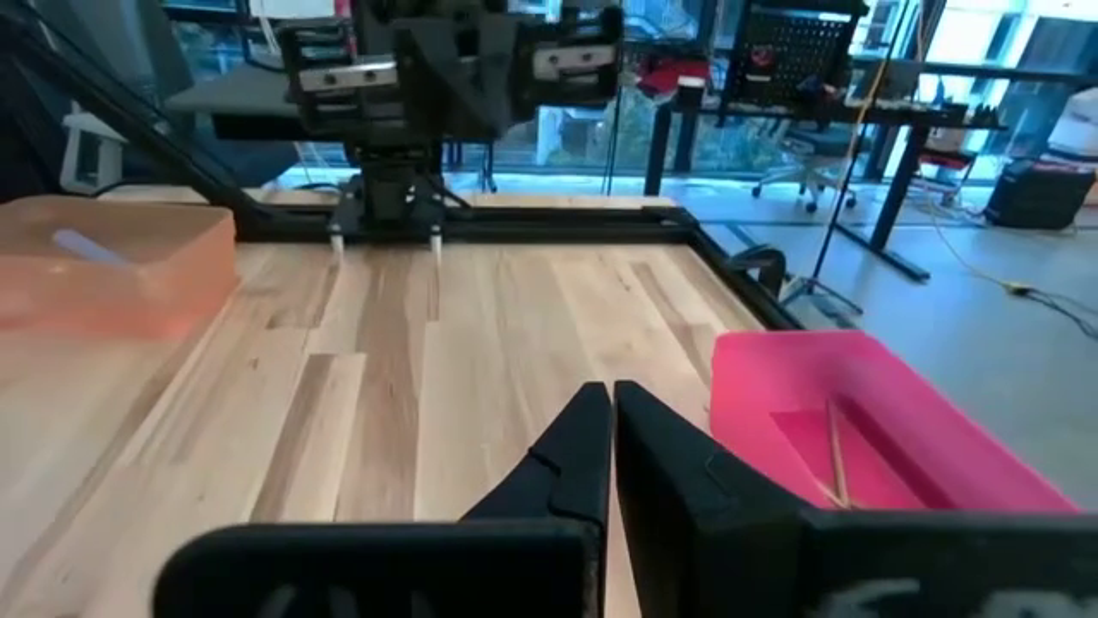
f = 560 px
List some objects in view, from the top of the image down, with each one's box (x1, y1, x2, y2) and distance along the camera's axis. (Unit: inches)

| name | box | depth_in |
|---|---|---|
| black pegboard | [722, 0, 866, 106] | 82.1 |
| black tripod stand | [781, 36, 896, 328] | 103.5 |
| office chair | [751, 120, 858, 213] | 139.7 |
| black case | [985, 161, 1095, 230] | 141.1 |
| orange plastic bin | [0, 196, 237, 336] | 15.7 |
| pink plastic bin | [710, 331, 1077, 512] | 14.6 |

